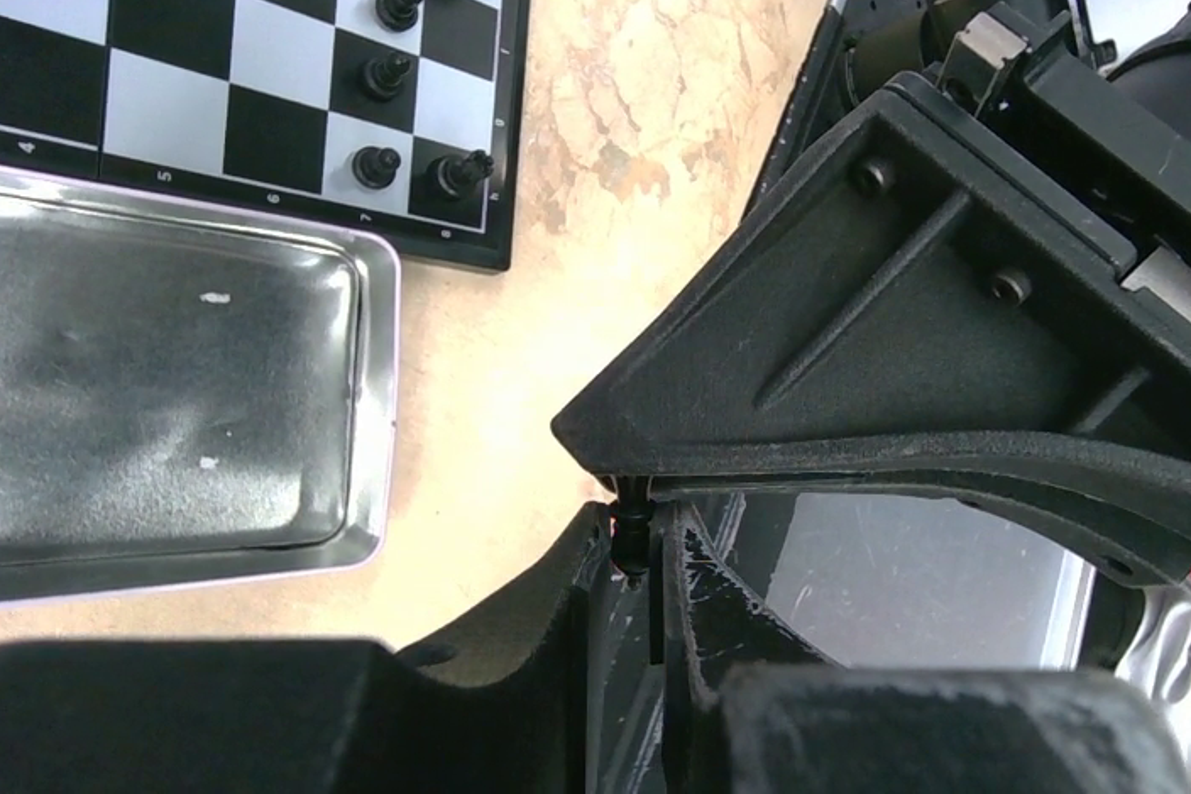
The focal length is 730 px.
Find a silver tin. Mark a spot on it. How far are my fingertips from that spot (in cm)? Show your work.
Where the fingertips would meet: pixel (644, 517), depth ~ 14.8 cm
Silver tin: pixel (158, 405), depth ~ 24.6 cm
Forward = object depth - fingertip depth = 24.6 - 14.8 = 9.8 cm
Right of the fingertips ~ -17.2 cm
Down from the fingertips ~ -2.1 cm
Total distance = sqrt(forward**2 + right**2 + down**2) = sqrt(9.8**2 + (-17.2)**2 + (-2.1)**2) = 19.9 cm
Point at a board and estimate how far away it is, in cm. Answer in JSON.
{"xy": [175, 117], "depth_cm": 23.5}
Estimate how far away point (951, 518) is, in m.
0.571
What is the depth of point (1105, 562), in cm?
15.1
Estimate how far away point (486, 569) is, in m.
0.329
